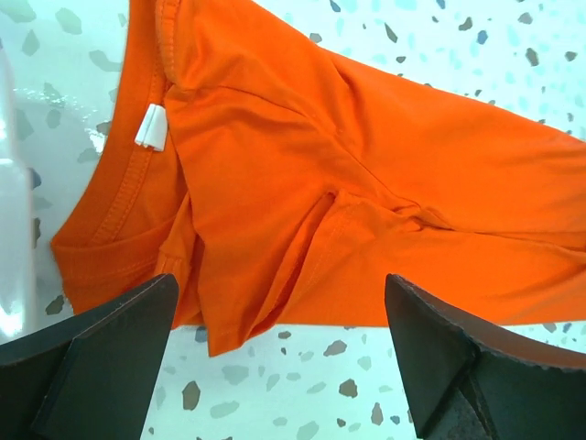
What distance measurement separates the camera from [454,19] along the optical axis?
322mm

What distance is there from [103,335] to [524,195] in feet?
1.297

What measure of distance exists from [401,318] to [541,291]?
0.331m

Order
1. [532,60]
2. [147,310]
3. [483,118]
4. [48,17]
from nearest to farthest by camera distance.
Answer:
[147,310], [48,17], [483,118], [532,60]

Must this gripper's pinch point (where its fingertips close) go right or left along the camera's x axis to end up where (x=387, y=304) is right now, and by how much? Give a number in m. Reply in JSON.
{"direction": "right", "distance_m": 0.044}

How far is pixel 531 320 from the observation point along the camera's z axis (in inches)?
14.69

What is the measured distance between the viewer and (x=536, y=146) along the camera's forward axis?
0.367 metres

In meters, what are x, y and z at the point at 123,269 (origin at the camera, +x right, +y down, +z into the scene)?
(-0.110, 0.029, 0.222)

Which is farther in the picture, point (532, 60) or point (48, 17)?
point (532, 60)

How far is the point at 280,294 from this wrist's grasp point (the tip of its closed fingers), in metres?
0.107

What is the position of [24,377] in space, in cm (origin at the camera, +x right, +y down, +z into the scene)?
(-5.1, 2.8, 6.5)

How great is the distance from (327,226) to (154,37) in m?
0.170

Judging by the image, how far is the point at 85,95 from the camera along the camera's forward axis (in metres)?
0.217

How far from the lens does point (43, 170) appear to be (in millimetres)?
210

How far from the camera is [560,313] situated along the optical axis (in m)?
0.391

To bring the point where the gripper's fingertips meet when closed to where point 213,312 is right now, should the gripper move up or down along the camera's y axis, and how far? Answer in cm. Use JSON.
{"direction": "down", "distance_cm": 3.3}

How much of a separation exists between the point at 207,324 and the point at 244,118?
13.8 centimetres

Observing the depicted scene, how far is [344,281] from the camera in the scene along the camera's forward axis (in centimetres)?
28.4

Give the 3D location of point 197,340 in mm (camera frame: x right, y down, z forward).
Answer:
(-71, 82, 249)

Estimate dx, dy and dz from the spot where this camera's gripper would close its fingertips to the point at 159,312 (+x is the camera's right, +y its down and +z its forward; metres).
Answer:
(-0.043, 0.008, -0.019)

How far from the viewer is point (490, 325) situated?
9.2cm

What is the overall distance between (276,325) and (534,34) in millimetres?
385

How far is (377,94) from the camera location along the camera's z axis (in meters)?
0.273

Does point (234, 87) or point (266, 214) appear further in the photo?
point (266, 214)

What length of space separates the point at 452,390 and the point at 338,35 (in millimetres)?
269

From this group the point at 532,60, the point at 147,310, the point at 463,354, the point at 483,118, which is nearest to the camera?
the point at 463,354

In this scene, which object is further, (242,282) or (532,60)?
(532,60)
